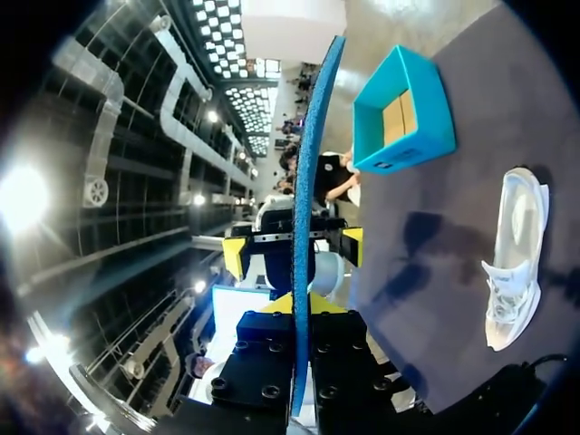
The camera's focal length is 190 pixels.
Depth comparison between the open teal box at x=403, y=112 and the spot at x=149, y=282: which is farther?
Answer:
The spot at x=149, y=282
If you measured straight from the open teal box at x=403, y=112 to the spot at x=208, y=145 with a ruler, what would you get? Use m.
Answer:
Approx. 7.59 metres
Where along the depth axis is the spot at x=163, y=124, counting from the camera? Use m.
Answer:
Approx. 3.80 metres
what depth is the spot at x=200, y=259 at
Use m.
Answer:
Approx. 6.29 metres
